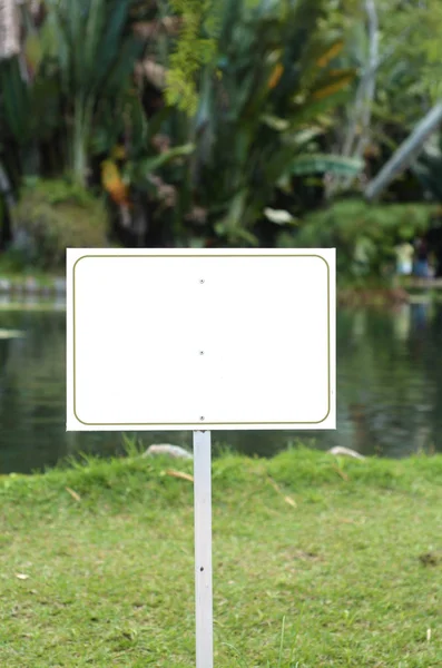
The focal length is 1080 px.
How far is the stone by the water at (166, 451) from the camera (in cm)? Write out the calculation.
Edge pixels: (145, 450), (192, 454)
Physical size: about 25.0 cm
Apparent size = sqrt((192 - 145)^2 + (454 - 450)^2) = 47 px
Depth = focal length * physical size / apparent size = 1080 * 25.0 / 47 = 574.5 cm
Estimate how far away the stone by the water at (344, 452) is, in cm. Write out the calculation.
Edge pixels: (328, 451), (365, 457)
Physical size: about 21.0 cm
Apparent size = sqrt((365 - 328)^2 + (457 - 451)^2) = 37 px
Depth = focal length * physical size / apparent size = 1080 * 21.0 / 37 = 613.0 cm
